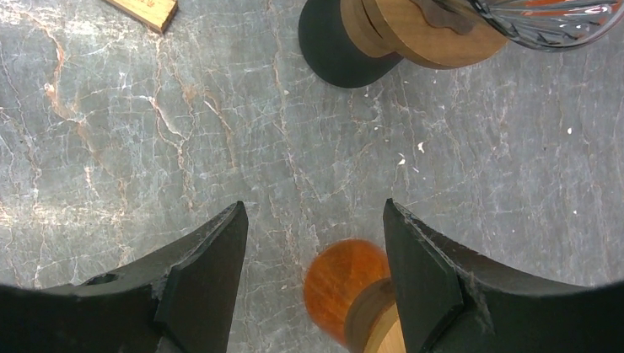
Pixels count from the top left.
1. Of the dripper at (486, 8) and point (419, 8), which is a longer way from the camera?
point (419, 8)
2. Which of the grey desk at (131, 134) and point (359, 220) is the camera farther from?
point (359, 220)
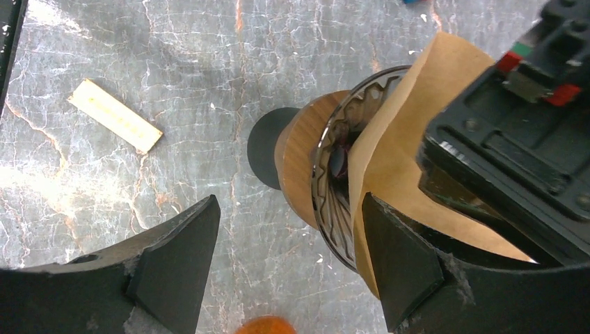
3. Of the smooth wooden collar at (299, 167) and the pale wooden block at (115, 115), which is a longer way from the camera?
the pale wooden block
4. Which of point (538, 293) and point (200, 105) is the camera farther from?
point (200, 105)
